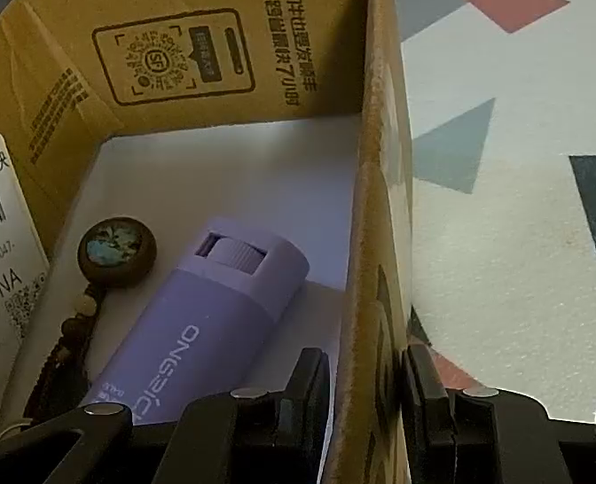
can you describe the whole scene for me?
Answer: a brown cardboard box with a pale inside bottom holds a purple container and a beaded cord with a round brown and turquoise piece. black gripper fingers reach in from the bottom of the view, on both sides of the box's wall. to the right is a whitish surface with red, grey-blue and dark angular shapes.
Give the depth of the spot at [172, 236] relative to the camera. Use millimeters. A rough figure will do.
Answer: 268 mm
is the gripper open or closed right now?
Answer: partly open
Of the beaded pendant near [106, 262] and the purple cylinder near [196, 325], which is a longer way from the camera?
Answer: The beaded pendant
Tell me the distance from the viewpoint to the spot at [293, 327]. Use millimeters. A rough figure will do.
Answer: 232 mm
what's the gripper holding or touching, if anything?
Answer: its fingers are on either side of a cardboard box wall, though it's not clear if they're gripping it firmly.
